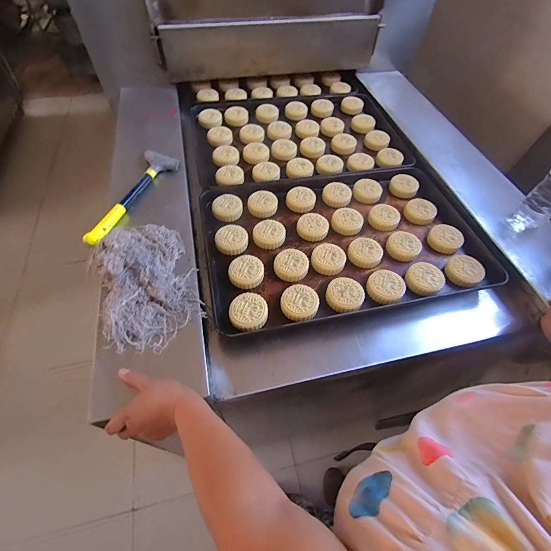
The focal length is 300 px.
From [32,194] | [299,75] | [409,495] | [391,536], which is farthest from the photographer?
[32,194]

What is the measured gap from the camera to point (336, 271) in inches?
24.80

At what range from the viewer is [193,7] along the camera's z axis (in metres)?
0.87

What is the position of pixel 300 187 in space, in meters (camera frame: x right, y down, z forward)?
(0.062, -0.222, 0.766)

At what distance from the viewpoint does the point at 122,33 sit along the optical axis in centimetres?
90.8

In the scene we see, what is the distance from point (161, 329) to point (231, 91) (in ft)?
2.84

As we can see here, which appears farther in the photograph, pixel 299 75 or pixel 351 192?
pixel 299 75

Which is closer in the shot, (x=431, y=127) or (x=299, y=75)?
(x=431, y=127)

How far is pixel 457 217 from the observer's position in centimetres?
71.7

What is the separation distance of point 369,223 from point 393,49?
0.78 meters

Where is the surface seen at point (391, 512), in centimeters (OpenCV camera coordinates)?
(8.3, 16.9, 21.6)

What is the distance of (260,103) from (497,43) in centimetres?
114.5

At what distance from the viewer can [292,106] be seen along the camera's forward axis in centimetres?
97.1

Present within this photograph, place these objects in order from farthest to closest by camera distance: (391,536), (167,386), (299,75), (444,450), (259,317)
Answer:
(299,75) → (259,317) → (167,386) → (444,450) → (391,536)

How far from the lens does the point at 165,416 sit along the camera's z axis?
0.42 metres

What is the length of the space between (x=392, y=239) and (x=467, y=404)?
0.43m

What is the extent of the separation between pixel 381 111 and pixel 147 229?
0.83m

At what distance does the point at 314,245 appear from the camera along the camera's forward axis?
0.69 meters

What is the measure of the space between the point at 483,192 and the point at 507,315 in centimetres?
32.5

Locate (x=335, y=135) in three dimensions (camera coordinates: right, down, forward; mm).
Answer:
(177, -414, 897)

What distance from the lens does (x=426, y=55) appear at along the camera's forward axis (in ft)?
4.96

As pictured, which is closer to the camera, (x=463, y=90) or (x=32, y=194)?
(x=463, y=90)

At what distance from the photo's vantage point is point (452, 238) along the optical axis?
2.235ft
